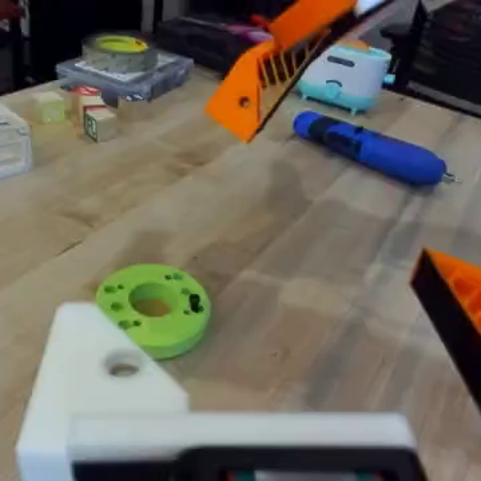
Measure the blue screwdriver at column 401, row 159 for me, longest side. No need to be exact. Don't use digits. Nine inches.
Would the blue screwdriver at column 401, row 159 make it through a 4 inches-wide passage? Yes.
How much distance separates the camera from the blue screwdriver at column 401, row 159? No need to be exact. Don't use digits. Twenty-four inches.
